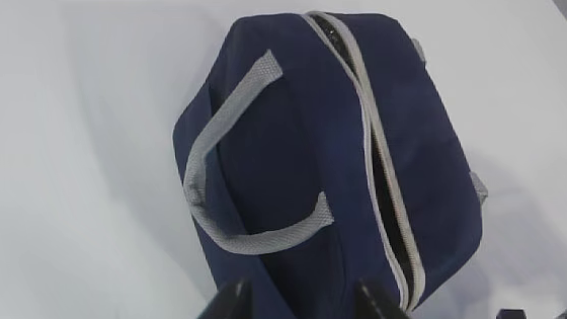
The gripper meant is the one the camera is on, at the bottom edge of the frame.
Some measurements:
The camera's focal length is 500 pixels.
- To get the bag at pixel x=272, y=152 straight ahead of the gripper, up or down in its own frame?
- Down
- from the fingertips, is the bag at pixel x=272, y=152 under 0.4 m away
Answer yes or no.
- Yes
